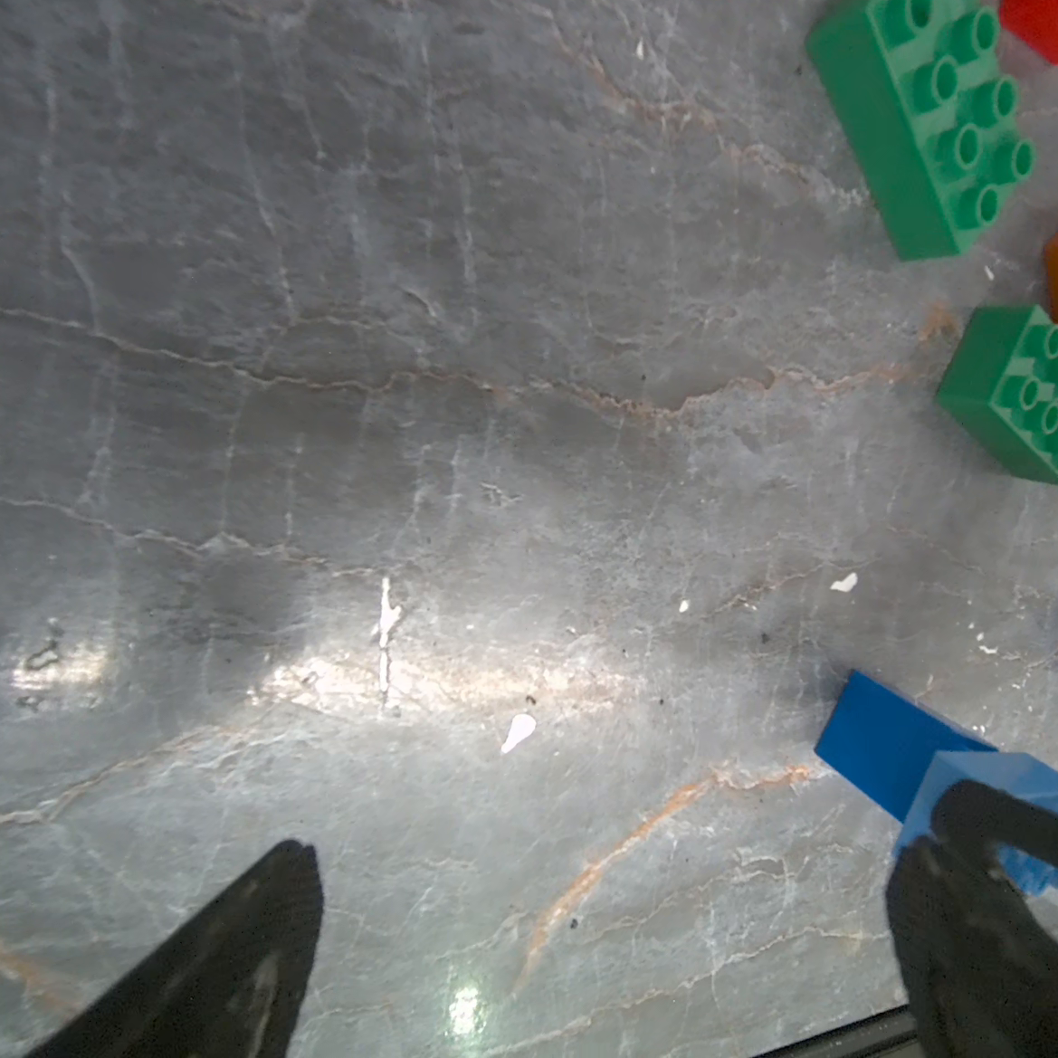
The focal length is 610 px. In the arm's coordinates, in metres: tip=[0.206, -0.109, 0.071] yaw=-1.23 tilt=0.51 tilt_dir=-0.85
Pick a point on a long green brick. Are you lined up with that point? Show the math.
Long green brick: at (926, 113)
Where the gripper would land: (480, 671)
Gap right in the image ≈ 0.109 m
Gap up in the image ≈ 0.122 m
Image right, in the arm's axes = (cos(yaw), sin(yaw)) = (cos(-1.23), sin(-1.23)) = (0.334, -0.942)
Image up, in the arm's axes = (-sin(yaw), cos(yaw)) = (0.942, 0.334)
Move = gap right × image right + gap up × image up = 0.109 × (0.334, -0.942) + 0.122 × (0.942, 0.334) = (0.151, -0.062) m
Target = tip + move = (0.206, -0.109) + (0.151, -0.062) = (0.357, -0.171) m
Length of the move = √(0.151² + (-0.062)²) = 0.163 m
Lined up (within 0.02 m)? 0.163 ≥ 0.02, so no
